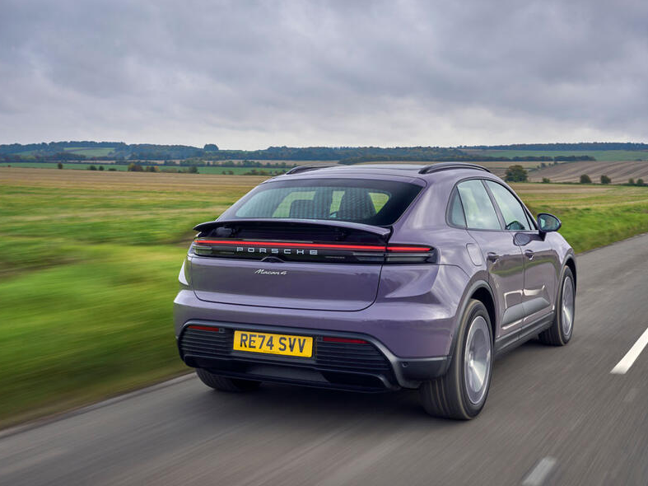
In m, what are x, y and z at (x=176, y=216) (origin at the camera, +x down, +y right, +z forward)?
(-0.81, -4.46, 21.49)

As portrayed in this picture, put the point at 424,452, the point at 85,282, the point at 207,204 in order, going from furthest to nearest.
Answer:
1. the point at 207,204
2. the point at 85,282
3. the point at 424,452

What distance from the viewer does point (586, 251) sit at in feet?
57.3

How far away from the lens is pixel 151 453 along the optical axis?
3844mm

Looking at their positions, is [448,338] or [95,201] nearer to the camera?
[448,338]

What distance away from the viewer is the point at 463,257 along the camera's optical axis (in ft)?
14.2

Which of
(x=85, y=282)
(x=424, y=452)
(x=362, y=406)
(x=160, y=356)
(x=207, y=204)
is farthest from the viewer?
(x=207, y=204)

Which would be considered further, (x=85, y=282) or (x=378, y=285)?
(x=85, y=282)

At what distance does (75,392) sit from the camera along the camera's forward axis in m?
5.09

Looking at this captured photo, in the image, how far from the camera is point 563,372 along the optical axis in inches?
221

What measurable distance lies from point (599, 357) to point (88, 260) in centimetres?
672

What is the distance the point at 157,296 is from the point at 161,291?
1.10 feet

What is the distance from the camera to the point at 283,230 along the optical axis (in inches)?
164

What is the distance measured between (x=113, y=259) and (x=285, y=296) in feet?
21.2

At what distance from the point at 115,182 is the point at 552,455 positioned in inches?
1862

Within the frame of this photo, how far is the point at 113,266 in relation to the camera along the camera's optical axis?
9076 millimetres

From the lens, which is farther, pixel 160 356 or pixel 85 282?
pixel 85 282

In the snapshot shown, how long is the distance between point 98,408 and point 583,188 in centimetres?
7976

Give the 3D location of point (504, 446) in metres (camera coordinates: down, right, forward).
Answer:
(1.15, 1.02, 3.89)

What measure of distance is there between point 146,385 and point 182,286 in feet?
3.63

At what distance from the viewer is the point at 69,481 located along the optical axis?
3466mm

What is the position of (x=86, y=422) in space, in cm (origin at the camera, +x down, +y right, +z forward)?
(111, -147, 441)

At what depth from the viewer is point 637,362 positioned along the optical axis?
5971 mm
